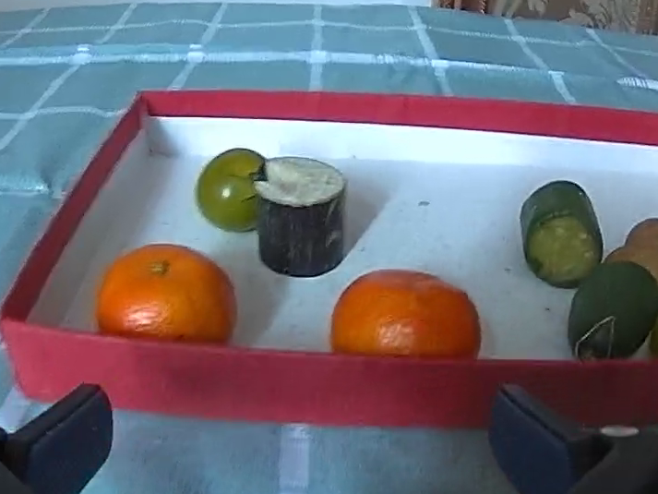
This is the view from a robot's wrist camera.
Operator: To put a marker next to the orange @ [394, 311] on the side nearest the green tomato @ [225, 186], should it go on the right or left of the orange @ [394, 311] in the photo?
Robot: left
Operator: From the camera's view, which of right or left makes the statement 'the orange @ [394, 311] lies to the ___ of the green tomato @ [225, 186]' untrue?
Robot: left
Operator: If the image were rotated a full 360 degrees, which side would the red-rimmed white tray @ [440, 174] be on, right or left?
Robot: right
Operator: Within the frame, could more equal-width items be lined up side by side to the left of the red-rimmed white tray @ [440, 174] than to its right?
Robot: yes
